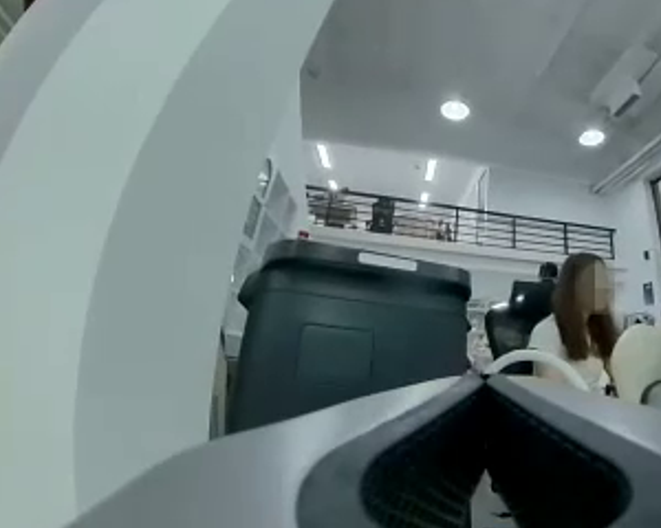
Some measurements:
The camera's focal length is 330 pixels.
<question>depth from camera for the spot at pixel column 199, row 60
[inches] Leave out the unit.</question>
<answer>12.5</answer>
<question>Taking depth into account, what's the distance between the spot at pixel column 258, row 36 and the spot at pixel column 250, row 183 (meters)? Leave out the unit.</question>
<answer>0.203</answer>
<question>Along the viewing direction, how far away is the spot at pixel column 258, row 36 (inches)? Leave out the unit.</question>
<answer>15.9</answer>
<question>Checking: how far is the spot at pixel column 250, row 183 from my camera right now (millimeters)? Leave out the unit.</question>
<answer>509</answer>
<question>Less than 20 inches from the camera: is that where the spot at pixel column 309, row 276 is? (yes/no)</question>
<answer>No</answer>
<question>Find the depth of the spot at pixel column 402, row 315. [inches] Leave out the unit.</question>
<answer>29.1</answer>
